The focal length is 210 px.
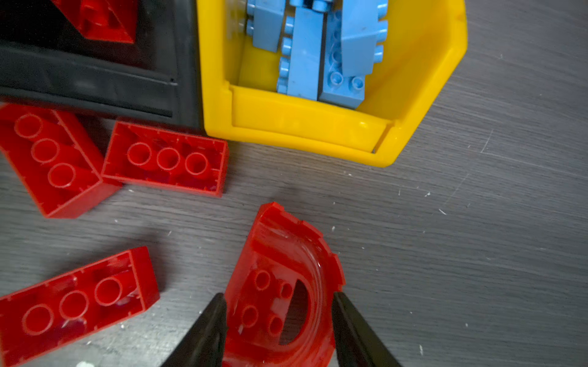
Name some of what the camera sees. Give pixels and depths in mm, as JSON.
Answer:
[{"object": "yellow container", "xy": [302, 127], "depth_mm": 119}]

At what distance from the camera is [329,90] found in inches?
5.70

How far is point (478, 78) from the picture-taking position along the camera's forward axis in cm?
19.7

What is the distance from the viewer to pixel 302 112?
11.5cm

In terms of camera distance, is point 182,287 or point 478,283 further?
point 478,283

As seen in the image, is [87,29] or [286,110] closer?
[286,110]

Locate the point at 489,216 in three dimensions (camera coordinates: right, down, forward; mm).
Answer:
(178, 25, 176)

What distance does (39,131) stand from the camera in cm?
11.4

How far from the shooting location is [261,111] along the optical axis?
0.368 ft

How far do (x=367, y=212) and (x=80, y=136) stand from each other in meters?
0.19

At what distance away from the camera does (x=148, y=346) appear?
4.90 inches

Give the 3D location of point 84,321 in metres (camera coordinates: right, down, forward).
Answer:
(-0.105, 0.068, 0.109)

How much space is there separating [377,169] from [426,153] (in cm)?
4.9

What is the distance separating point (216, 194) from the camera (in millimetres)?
122

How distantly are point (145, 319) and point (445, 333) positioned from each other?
209 mm

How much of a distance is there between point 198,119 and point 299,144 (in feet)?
0.19

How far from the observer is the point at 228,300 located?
0.10m

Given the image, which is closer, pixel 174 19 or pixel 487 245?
pixel 174 19
